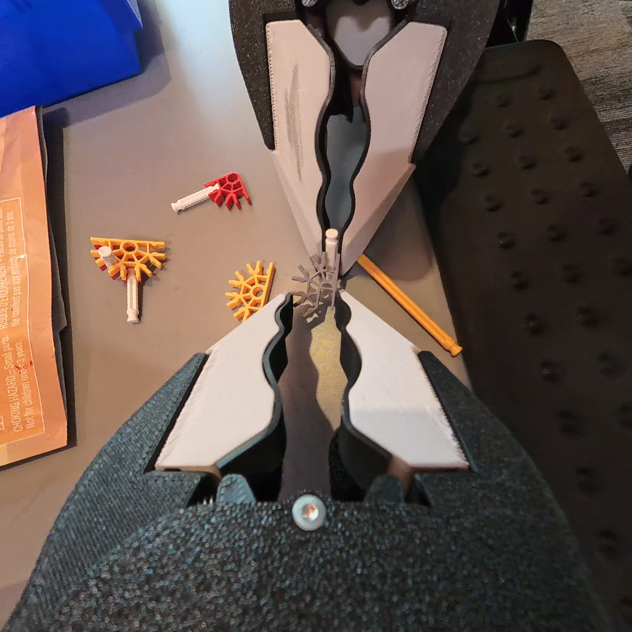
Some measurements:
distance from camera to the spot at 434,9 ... 10.0 centimeters
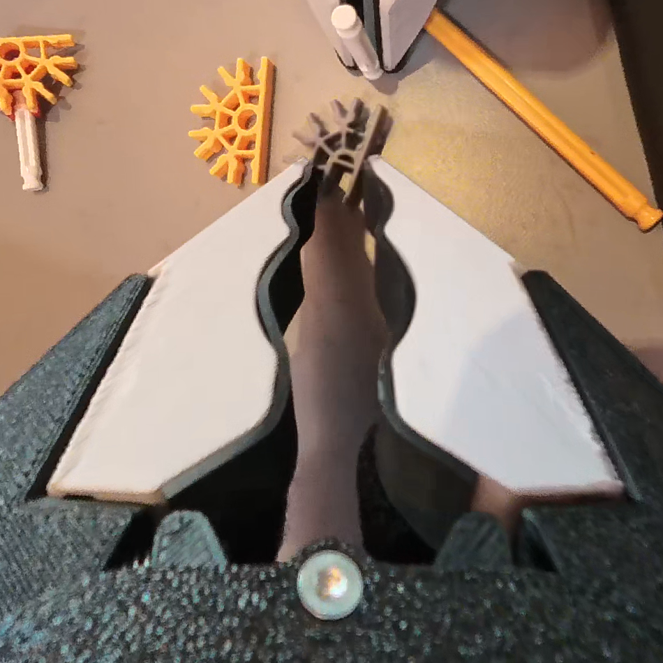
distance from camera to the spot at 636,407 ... 7.5 centimeters
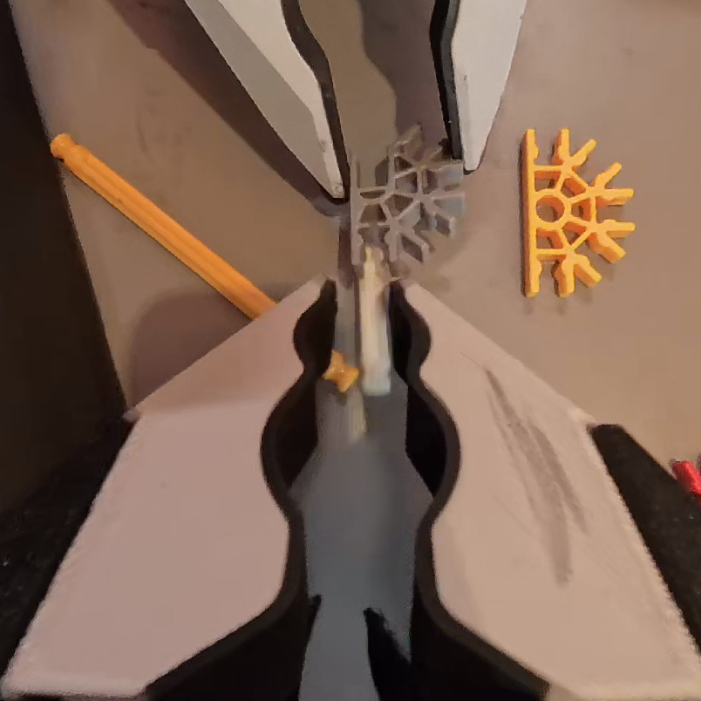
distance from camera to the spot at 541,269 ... 15.9 centimeters
